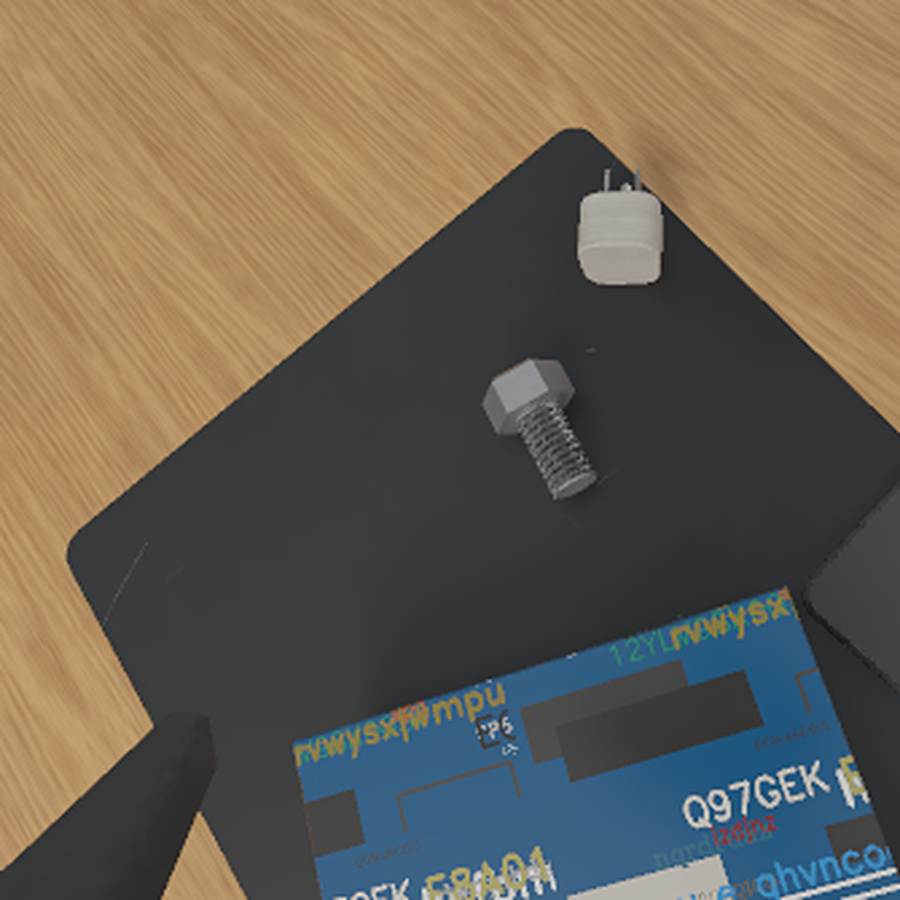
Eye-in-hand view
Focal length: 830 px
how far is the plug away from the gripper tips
249 millimeters
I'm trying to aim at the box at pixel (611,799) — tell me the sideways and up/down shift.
right by 18 millimeters; down by 132 millimeters
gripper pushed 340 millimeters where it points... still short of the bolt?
no
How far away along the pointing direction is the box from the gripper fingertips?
109 millimeters
